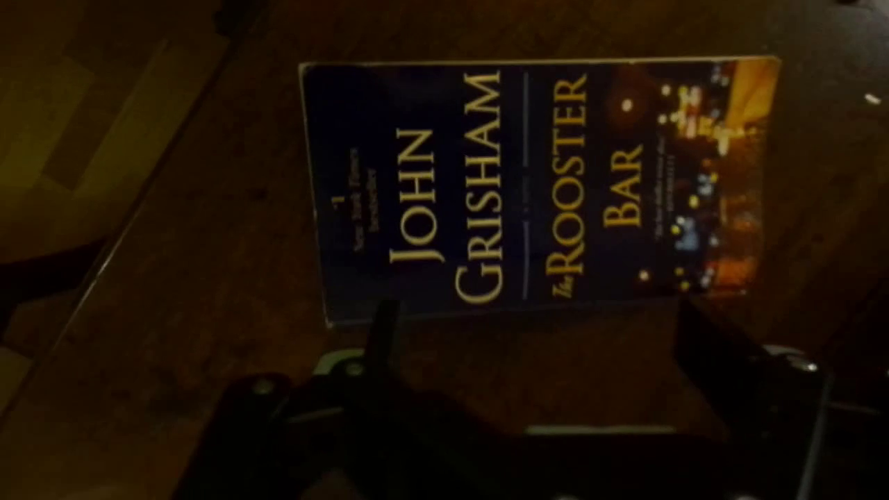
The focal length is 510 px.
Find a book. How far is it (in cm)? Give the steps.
Position in the image: (532, 185)
Edge pixels: (313, 194), (760, 187)
Size in the image = √((760 - 313)² + (194 - 187)²) = 447 px
Real size ≈ 19.0 cm
Depth = focal length × real size / size in the image = 510 × 19.0 / 447 = 21.7 cm
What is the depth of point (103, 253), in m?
0.221
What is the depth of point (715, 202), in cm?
22.0
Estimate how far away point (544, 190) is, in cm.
20.8
